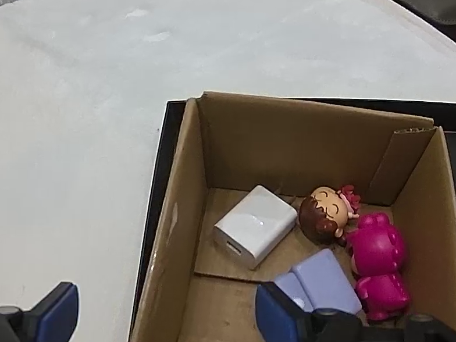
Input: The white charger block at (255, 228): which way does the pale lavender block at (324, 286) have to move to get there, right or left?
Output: left
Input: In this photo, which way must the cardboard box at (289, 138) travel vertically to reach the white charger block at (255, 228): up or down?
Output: down
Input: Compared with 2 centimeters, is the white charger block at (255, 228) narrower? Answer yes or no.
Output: no
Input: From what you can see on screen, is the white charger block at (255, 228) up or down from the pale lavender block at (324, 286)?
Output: up
